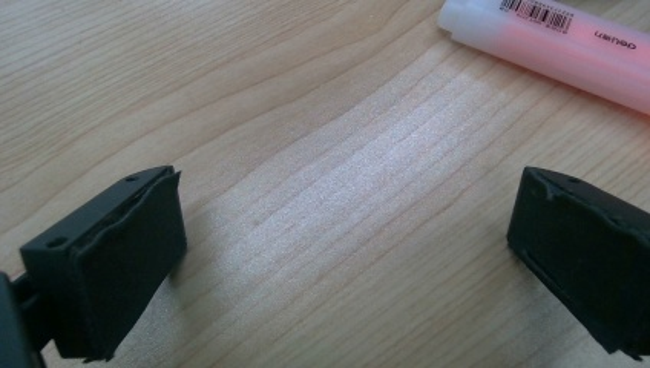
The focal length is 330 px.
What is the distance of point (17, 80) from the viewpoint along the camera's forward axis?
11.4 cm

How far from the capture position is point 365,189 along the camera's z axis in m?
0.100

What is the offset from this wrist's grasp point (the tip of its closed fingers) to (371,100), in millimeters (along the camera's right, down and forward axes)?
(6, -35, 1)

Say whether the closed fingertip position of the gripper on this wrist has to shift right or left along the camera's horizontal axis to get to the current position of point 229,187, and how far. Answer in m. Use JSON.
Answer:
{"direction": "left", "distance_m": 0.039}

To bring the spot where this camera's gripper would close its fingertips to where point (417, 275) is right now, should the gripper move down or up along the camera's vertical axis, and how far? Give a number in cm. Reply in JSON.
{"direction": "down", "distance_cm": 1.9}

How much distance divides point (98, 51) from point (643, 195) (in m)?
0.188

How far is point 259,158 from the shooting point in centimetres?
10.4

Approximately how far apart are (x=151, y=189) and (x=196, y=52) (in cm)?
7.1

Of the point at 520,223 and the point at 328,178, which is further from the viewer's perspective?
the point at 328,178

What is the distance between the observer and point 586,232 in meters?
0.063

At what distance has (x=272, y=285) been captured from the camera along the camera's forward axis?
8.9cm

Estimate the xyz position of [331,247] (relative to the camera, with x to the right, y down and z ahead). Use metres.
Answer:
(0.002, 0.018, 0.093)

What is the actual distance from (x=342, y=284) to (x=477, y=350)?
0.124 feet

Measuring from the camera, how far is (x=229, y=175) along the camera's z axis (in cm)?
10.1

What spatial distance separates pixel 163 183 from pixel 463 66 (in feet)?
0.350

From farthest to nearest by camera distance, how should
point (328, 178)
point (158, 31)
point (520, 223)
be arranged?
point (158, 31)
point (328, 178)
point (520, 223)

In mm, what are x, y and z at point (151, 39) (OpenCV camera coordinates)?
(-64, -54, 122)

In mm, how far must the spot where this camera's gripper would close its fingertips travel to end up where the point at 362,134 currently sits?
23

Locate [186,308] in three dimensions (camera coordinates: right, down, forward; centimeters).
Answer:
(-3.6, 3.3, 8.6)

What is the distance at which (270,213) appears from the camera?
97mm

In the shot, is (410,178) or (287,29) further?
(287,29)

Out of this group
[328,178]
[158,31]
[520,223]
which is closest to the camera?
[520,223]

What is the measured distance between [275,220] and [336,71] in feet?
0.190

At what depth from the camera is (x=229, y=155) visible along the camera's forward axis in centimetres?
10.4

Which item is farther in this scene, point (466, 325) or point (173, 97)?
point (173, 97)

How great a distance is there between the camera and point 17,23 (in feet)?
0.407

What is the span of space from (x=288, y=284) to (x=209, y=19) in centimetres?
10.4
